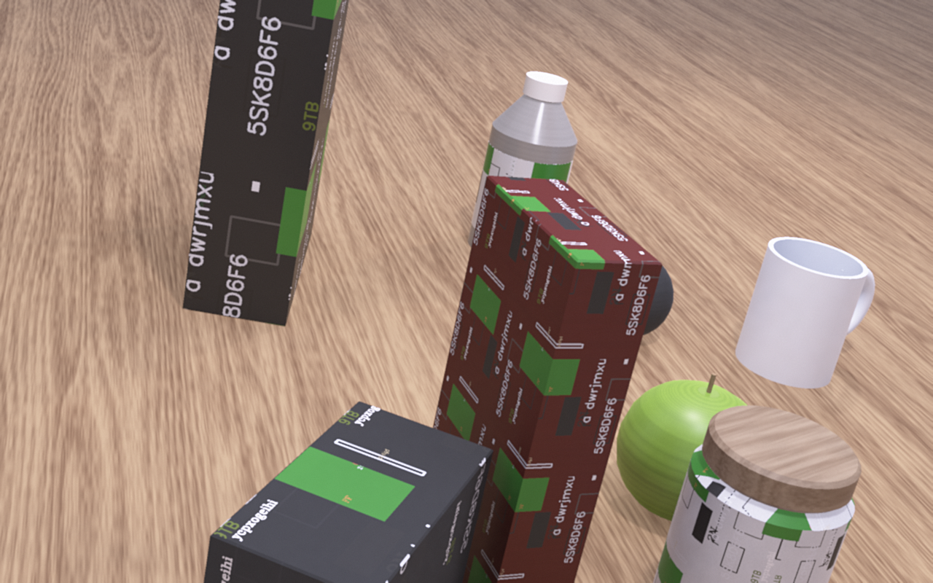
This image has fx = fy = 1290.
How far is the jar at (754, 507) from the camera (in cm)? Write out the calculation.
Physical size ~ 6.8 cm
Edges: (683, 485), (845, 535)
Size in the image = sqrt((845 - 683)**2 + (535 - 485)**2) = 170 px
Distance from the camera = focal length * physical size / size in the image = 1290 * 6.8 / 170 = 51.6 cm
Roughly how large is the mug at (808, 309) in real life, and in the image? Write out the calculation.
Physical size ~ 10.1 cm
Edges: (785, 384), (828, 245)
Size in the image = sqrt((828 - 785)**2 + (384 - 245)**2) = 145 px
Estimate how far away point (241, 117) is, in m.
0.717
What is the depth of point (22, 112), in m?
1.028
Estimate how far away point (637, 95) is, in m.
1.511
